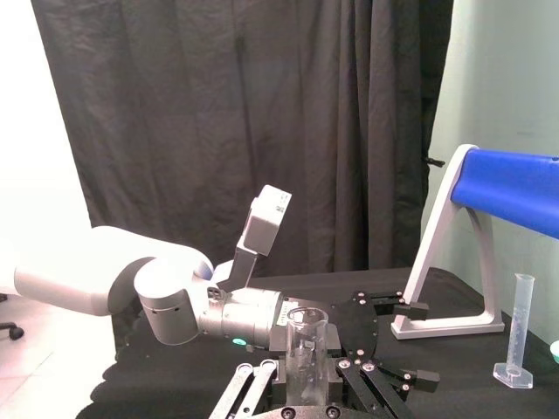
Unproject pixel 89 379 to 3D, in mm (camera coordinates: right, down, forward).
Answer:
(-791, 672, 1393)

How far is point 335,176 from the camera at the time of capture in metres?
1.065

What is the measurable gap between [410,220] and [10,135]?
152.3 centimetres

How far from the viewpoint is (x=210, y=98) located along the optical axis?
1.130 metres

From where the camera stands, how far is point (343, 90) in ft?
3.092

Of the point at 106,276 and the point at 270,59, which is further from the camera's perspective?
the point at 270,59

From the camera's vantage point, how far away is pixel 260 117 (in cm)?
113.3

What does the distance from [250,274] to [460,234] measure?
107.9 cm

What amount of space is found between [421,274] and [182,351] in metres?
0.357

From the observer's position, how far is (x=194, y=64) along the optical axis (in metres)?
1.107

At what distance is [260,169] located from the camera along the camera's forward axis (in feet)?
3.866

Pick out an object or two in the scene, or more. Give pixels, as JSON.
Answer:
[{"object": "test tube", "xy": [306, 345]}]

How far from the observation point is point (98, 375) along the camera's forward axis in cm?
141.2

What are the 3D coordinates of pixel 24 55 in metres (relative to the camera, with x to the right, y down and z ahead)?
(-0.957, -0.591, 1.261)

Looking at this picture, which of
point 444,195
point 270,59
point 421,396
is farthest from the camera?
point 270,59

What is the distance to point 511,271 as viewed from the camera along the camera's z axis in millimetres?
925

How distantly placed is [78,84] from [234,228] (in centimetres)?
71.9

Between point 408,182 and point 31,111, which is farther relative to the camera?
point 31,111
